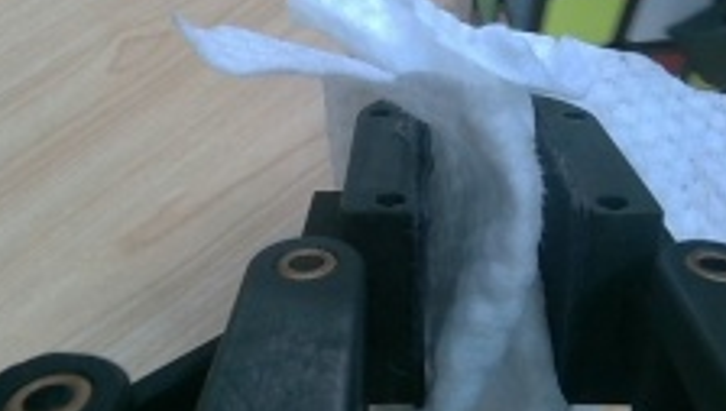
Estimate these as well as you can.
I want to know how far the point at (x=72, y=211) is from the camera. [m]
0.19
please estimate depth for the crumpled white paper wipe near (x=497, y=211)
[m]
0.08
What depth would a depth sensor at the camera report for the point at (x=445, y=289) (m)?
0.09
